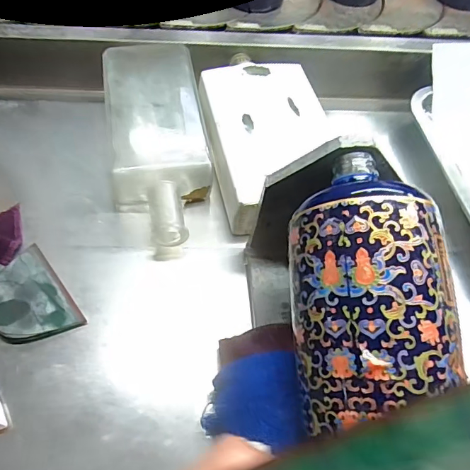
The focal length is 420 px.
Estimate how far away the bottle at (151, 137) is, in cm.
40.3
